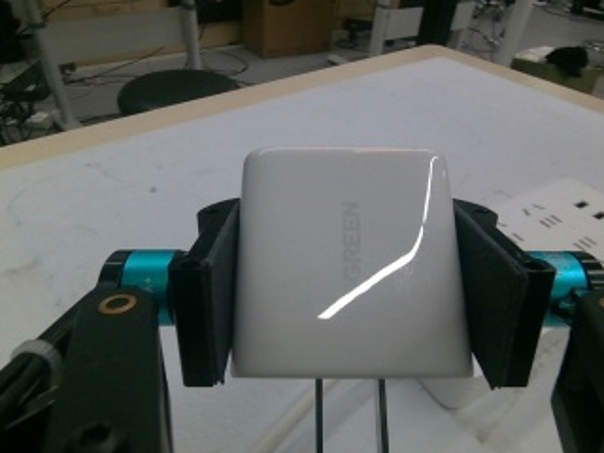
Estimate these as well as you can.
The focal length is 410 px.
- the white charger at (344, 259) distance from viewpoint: 9.0 cm
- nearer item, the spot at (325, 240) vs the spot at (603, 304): The spot at (603, 304)
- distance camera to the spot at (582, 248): 25.7 cm
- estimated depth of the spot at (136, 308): 7.0 cm
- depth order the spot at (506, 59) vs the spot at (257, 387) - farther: The spot at (506, 59)
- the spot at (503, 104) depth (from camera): 50.6 cm
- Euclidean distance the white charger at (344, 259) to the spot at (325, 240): 0.6 cm
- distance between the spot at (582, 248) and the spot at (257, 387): 21.8 cm
